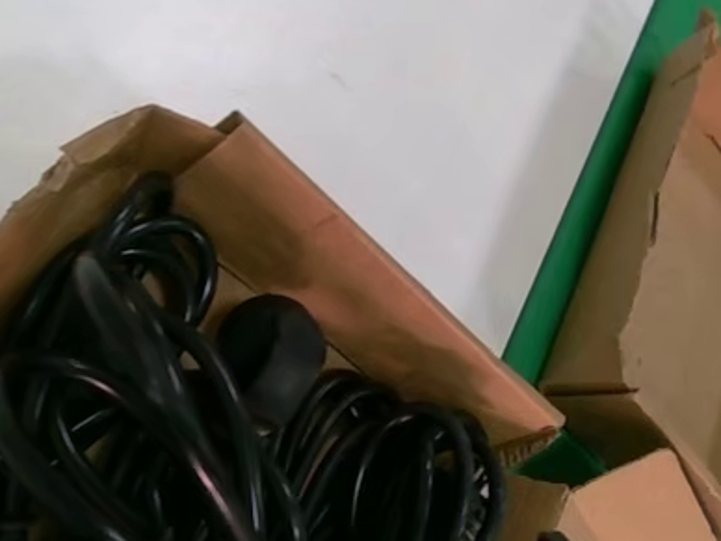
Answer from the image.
Input: What distance is the spot at pixel 240,108 from the camera at?
Output: 28.6 centimetres
Input: The spot at pixel 688,376 is how far from the camera?
Output: 43.5 centimetres
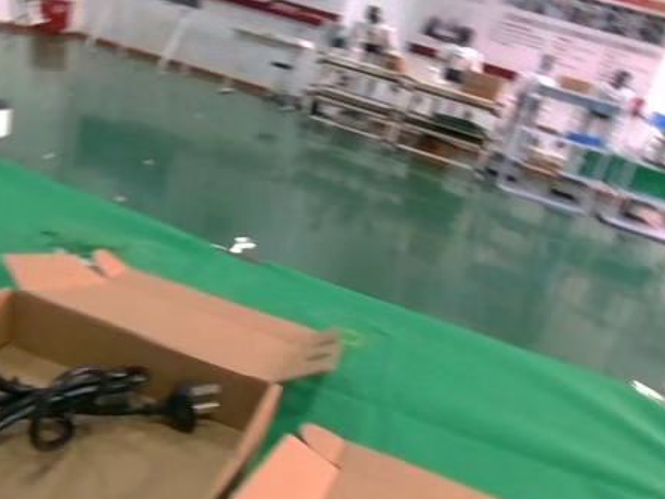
Input: What distance is the spot at pixel 480,457 from the camera at?
Output: 54.5 centimetres
Input: The spot at pixel 416,201 is how far from the camera?
Output: 491.0 centimetres
